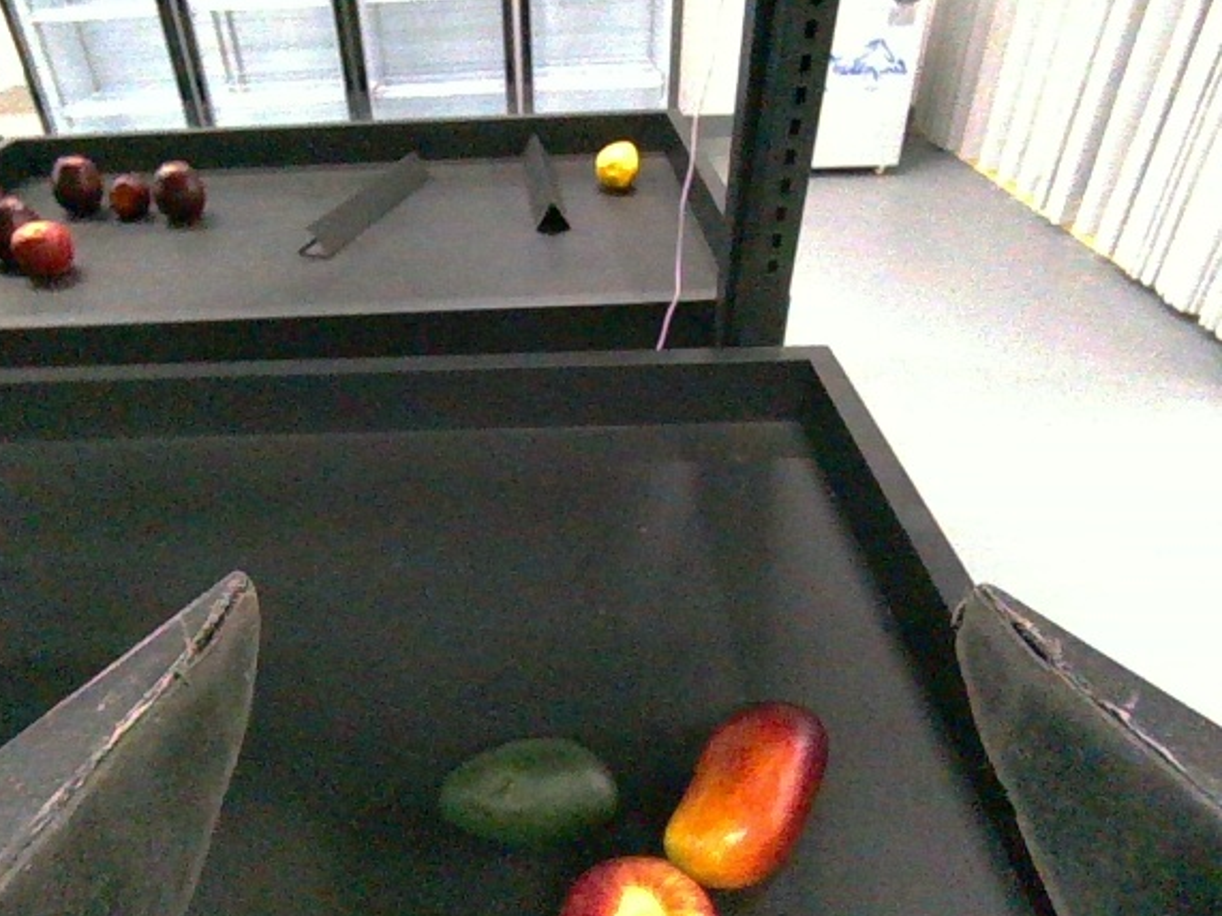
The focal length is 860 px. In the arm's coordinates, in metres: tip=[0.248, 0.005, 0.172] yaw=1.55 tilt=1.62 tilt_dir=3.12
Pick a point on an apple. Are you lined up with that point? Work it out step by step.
Apple: at (638, 889)
Where the gripper would land, going straight down: below the image
Error right in the image ~ 0.030 m
Error up in the image ~ 0.179 m
Image right, in the arm's axes = (cos(yaw), sin(yaw)) = (cos(1.55), sin(1.55)) = (0.021, 1.000)
Image up, in the arm's axes = (-sin(yaw), cos(yaw)) = (-1.000, 0.021)
Move = error right * image right + error up * image up = 0.030 * (0.021, 1.000) + 0.179 * (-1.000, 0.021) = (-0.178, 0.034) m
Goal = tip + move = (0.248, 0.005) + (-0.178, 0.034) = (0.070, 0.039) m
Distance to move = sqrt((-0.178)**2 + 0.034**2) = 0.181 m
Lined up (within 0.02 m)? 0.181 >= 0.02, so no
